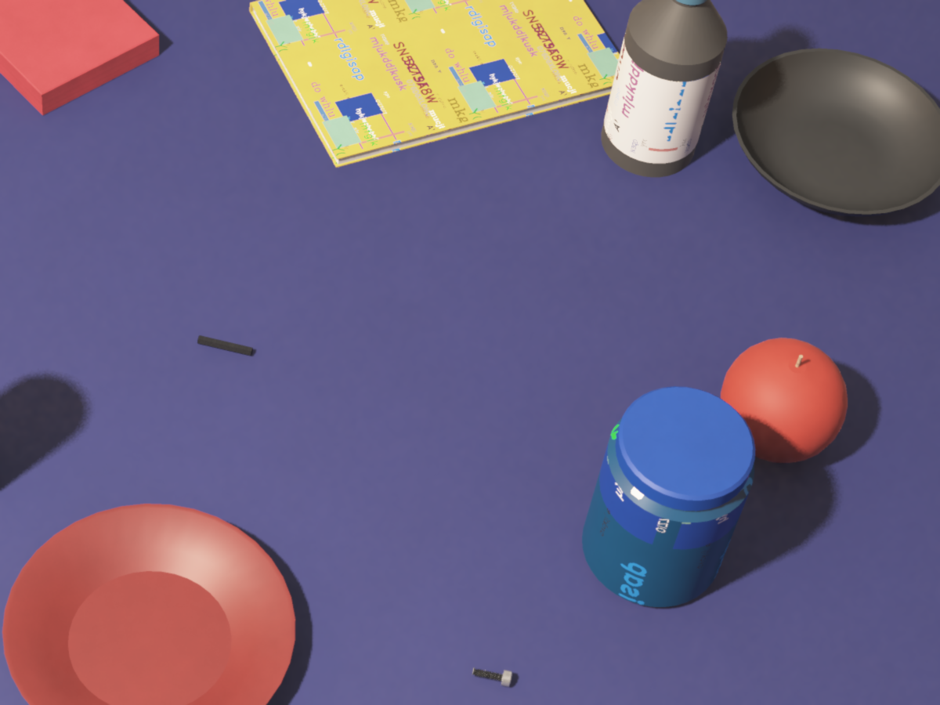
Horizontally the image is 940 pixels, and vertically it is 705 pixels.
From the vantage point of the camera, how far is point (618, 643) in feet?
4.432

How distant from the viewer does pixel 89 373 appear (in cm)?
142.6

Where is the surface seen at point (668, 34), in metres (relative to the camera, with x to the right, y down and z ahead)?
(0.134, -0.214, 1.491)

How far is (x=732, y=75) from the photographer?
1.659 metres

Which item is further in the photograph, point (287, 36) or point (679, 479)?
point (287, 36)

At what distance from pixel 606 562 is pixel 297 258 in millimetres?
316

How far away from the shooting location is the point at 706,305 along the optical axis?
59.86 inches

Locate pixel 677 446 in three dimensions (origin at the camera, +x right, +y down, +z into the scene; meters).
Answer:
(0.121, 0.055, 1.294)

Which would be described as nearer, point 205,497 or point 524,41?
point 205,497

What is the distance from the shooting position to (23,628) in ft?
4.231

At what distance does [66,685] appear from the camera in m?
1.281

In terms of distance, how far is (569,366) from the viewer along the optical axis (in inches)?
58.06

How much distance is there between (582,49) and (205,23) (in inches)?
10.96

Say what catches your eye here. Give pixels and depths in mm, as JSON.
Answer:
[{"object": "jar", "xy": [668, 496], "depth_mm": 1275}]

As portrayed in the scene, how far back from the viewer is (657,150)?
1564 millimetres

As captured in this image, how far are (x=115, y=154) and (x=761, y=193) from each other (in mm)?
458

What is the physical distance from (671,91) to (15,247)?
1.497ft

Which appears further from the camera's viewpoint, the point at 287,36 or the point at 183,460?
the point at 287,36
